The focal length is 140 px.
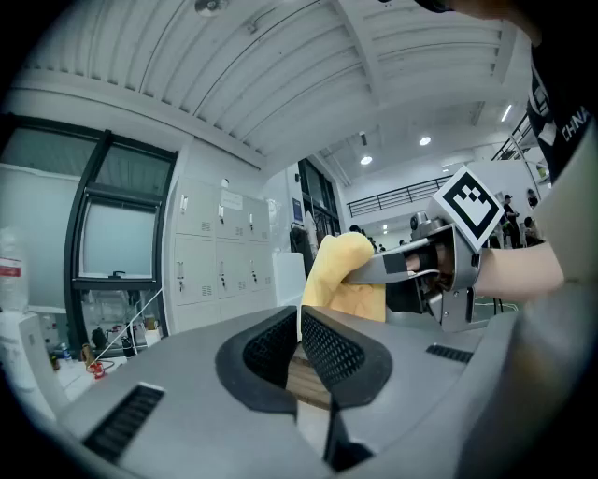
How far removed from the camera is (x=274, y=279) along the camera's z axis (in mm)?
1428

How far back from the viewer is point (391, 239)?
640.3 centimetres

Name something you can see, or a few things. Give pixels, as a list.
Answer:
- marker cube [470, 204]

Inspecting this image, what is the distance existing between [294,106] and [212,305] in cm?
225.8

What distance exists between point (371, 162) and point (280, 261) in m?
6.817

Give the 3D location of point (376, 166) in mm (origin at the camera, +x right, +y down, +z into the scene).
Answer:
(3828, -3421, 6094)

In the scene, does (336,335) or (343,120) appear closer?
(336,335)

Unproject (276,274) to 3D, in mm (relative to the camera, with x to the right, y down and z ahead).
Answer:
(-235, 402, 1443)

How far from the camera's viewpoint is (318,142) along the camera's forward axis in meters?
1.784

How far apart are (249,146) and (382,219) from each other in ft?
21.492

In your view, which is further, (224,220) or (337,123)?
(337,123)

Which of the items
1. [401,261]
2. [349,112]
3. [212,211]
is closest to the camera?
[401,261]

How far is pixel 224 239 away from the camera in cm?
106.3

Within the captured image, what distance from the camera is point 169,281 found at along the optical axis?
2.259 feet

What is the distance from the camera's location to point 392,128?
159.21 inches

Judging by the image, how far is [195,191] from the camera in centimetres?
91.0

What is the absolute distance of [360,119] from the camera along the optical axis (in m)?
1.411

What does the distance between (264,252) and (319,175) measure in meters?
5.185
